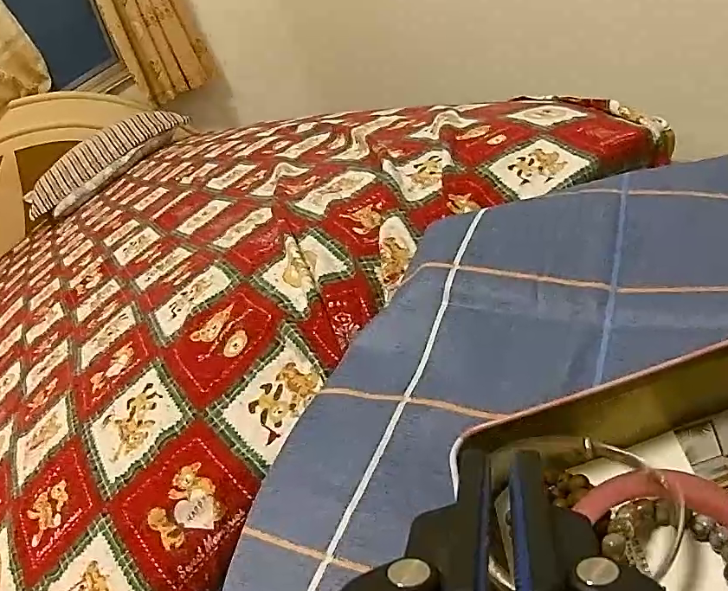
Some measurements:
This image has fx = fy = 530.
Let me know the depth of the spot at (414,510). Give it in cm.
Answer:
The spot at (414,510) is at a depth of 21.3 centimetres.
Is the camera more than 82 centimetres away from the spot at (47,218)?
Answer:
yep
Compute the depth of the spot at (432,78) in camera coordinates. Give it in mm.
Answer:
In this image, the depth of the spot at (432,78) is roughly 1847 millimetres.
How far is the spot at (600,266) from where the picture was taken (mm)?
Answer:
The distance from the camera to the spot at (600,266) is 283 millimetres.
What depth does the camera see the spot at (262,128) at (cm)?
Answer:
Measured from the camera, the spot at (262,128) is 117.9 centimetres away.
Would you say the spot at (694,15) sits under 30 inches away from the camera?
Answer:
nope
